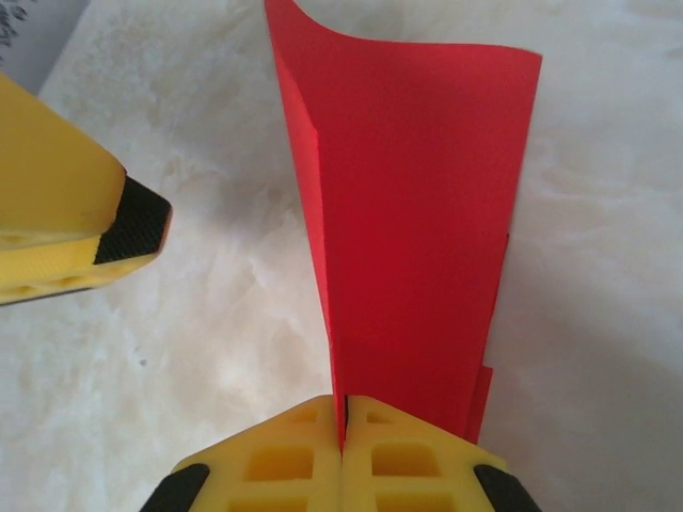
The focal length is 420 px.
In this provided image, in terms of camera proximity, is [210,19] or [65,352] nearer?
[65,352]

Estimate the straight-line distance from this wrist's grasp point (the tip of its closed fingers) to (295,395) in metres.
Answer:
0.054

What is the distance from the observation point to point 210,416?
16.3 cm

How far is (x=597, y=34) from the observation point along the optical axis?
12.2cm

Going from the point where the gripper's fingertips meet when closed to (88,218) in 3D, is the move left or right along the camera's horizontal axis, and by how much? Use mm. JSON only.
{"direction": "left", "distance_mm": 46}

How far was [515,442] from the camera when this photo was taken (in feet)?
0.334

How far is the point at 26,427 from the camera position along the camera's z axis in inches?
9.66

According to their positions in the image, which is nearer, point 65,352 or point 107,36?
point 65,352

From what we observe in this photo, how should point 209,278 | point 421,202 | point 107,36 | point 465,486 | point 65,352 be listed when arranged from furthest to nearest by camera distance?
1. point 107,36
2. point 65,352
3. point 209,278
4. point 421,202
5. point 465,486

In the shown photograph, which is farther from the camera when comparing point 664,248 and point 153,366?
point 153,366

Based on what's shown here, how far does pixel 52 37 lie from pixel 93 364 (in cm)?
47.4

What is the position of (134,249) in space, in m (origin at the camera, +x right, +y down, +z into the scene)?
(-0.050, -0.003, 0.102)

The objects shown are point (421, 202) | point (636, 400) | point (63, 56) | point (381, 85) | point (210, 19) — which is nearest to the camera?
point (636, 400)

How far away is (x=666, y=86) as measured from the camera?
10.7 centimetres

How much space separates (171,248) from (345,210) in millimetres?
117

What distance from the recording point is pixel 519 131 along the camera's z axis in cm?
12.5

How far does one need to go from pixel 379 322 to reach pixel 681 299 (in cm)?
7.3

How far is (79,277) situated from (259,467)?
72mm

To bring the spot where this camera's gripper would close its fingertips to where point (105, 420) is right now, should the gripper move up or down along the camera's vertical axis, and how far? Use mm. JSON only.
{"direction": "down", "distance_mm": 43}

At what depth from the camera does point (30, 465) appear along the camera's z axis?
22.9 centimetres

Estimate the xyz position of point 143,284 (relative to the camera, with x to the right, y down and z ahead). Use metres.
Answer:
(-0.105, 0.012, 0.220)

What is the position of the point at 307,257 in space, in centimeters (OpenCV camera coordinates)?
(-1.3, -0.1, 16.0)

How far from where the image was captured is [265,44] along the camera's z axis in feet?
0.741

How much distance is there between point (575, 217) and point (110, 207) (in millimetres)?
110

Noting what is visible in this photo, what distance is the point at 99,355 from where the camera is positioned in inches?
8.82

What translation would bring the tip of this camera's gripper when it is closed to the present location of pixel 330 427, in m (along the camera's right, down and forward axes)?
(-0.003, -0.005, -0.018)

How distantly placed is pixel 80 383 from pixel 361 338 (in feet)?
0.606
